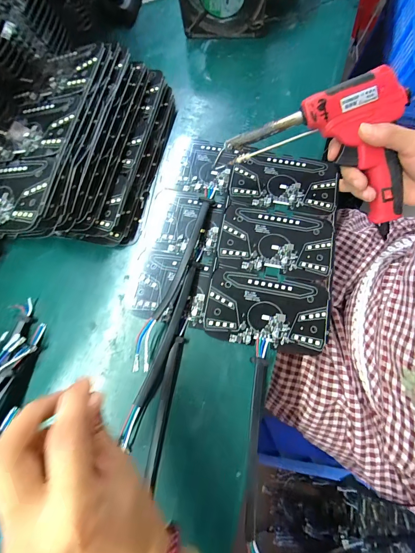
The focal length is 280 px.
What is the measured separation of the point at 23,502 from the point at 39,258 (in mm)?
249

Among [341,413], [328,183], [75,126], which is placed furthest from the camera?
[341,413]

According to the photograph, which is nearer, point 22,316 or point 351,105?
point 351,105

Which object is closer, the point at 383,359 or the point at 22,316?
the point at 383,359

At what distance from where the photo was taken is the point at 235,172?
336mm

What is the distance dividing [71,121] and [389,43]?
3.110 ft

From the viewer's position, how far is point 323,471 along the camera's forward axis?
1.905 feet

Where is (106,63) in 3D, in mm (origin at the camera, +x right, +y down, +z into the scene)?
(-115, -247, 295)

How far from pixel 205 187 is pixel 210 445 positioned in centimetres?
27.8

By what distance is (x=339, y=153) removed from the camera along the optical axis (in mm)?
266

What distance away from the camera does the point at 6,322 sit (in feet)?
1.093

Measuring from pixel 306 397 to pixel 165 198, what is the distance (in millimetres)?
315

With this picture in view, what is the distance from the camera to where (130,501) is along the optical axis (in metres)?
0.195

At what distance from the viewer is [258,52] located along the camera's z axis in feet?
1.209

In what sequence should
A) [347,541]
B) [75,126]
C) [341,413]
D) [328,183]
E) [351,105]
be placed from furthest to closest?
1. [347,541]
2. [341,413]
3. [328,183]
4. [75,126]
5. [351,105]

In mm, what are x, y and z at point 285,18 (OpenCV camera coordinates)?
(120, -393, 361)

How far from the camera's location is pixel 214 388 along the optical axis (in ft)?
0.994

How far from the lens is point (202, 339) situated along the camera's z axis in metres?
0.310

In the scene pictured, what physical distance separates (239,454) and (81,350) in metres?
0.192

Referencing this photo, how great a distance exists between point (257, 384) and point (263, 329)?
0.052 meters

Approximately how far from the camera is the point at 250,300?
1.020 feet

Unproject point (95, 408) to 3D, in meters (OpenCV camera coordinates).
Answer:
(-0.070, 0.081, 0.199)
